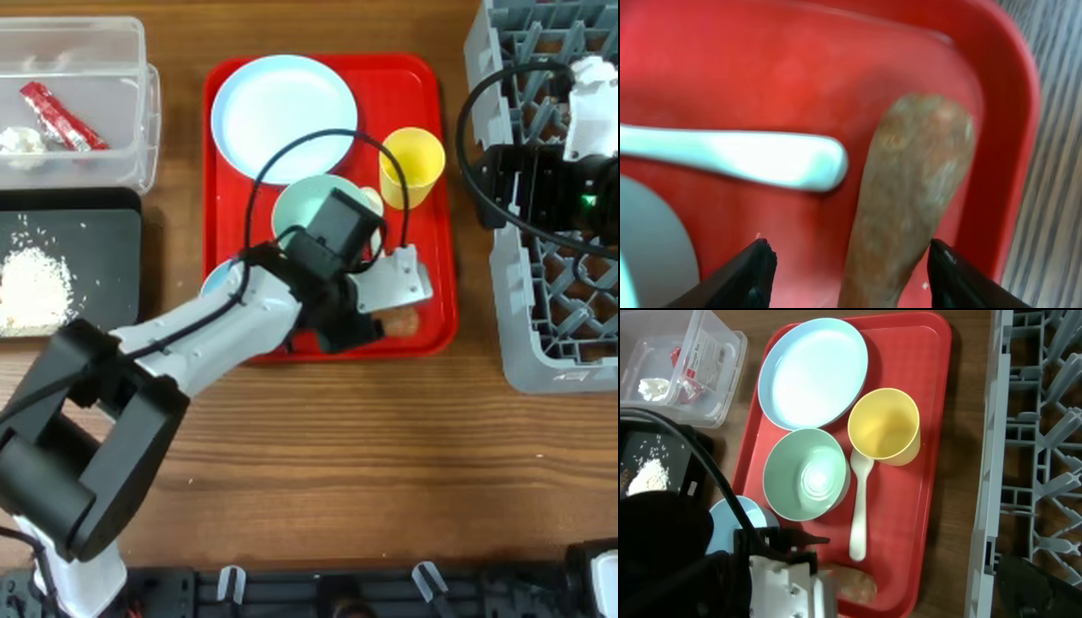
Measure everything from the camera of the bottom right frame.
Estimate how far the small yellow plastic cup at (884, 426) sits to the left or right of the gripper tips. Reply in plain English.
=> Maybe 23 millimeters to the right.
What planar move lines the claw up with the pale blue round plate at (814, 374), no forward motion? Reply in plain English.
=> The offset is 81 millimeters to the left and 17 millimeters up.
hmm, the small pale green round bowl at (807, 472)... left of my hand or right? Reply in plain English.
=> Left, no doubt.
